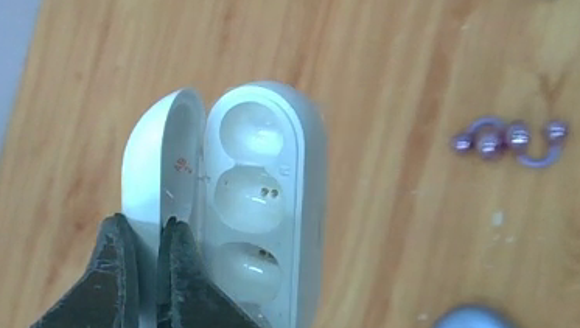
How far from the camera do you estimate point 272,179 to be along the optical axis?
0.149 m

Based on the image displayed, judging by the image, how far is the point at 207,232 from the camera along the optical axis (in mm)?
151

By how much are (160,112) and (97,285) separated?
4.8cm

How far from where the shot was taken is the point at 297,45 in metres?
0.491

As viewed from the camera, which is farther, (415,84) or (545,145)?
(415,84)

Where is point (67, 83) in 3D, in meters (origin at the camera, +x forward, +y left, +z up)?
(0.625, 0.216, 0.079)

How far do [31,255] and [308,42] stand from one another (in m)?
0.336

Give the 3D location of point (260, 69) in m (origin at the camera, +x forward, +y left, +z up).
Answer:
(0.504, 0.024, 0.071)

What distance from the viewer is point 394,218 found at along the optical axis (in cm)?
43.2

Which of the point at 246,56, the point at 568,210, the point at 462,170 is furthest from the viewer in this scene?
the point at 246,56

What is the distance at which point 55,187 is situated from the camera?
0.610m

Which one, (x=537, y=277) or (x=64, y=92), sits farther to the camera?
(x=64, y=92)

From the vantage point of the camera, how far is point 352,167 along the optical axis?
453 millimetres

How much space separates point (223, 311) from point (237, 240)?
5.8 cm

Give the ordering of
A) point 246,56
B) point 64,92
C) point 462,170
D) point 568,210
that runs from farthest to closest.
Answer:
point 64,92 → point 246,56 → point 462,170 → point 568,210

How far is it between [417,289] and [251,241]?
0.935ft

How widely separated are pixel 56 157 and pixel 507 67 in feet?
1.316

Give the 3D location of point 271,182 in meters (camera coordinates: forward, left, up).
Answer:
(0.149, 0.005, -0.004)

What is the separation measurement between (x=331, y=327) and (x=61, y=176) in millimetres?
305

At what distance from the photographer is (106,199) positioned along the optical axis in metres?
0.570

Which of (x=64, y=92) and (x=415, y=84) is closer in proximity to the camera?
(x=415, y=84)

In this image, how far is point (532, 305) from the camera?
0.385m

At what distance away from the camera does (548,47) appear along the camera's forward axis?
1.323 feet
